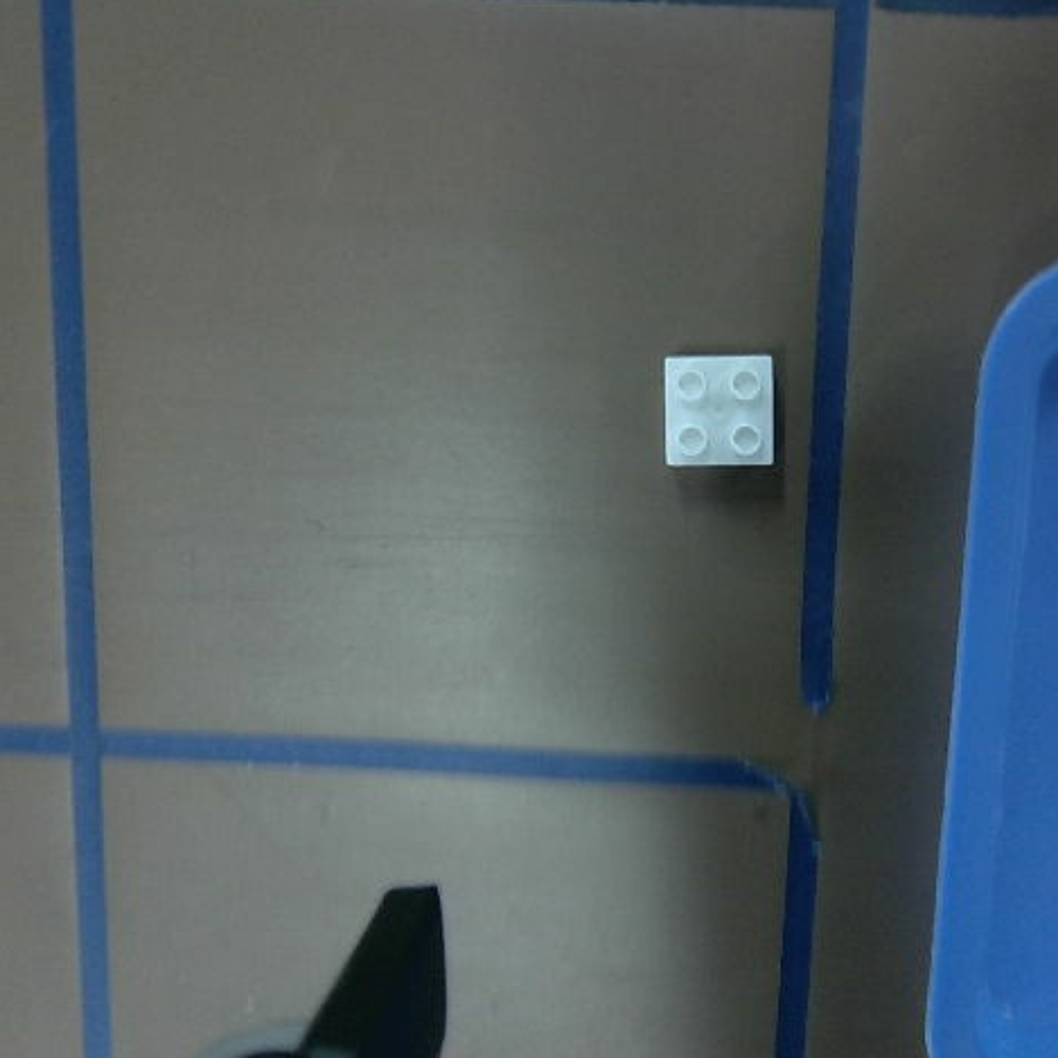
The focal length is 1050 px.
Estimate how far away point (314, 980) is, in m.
0.362
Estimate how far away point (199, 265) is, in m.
0.329
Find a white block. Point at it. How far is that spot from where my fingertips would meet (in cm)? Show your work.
Where the fingertips would meet: pixel (768, 896), depth: about 16.0 cm
White block: pixel (718, 393), depth: about 31.7 cm
Ahead = object depth - fingertip depth = 31.7 - 16.0 = 15.7 cm
Right of the fingertips: about -0.3 cm
Down from the fingertips: about -9.6 cm
Straight-line distance = sqrt(ahead^2 + right^2 + down^2) = sqrt(15.7^2 + (-0.3)^2 + (-9.6)^2) = 18.4 cm
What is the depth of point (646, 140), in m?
0.321
